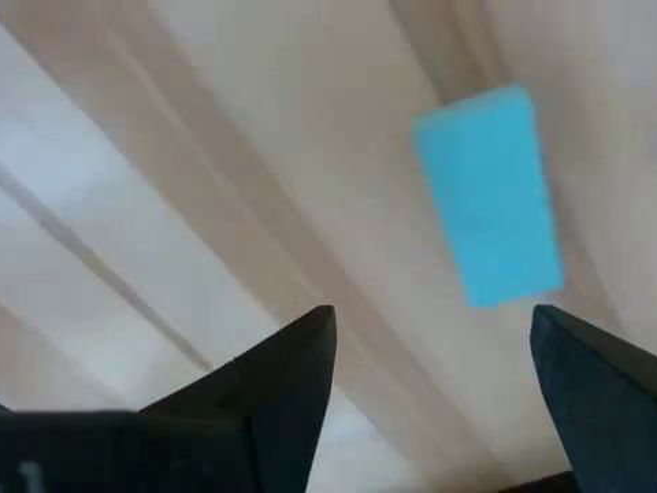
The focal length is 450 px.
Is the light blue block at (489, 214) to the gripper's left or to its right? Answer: Right
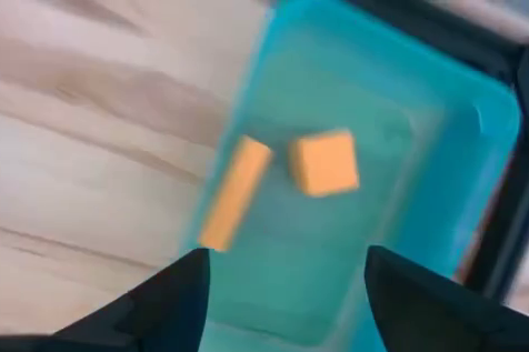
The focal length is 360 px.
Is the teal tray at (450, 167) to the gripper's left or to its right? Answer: Right
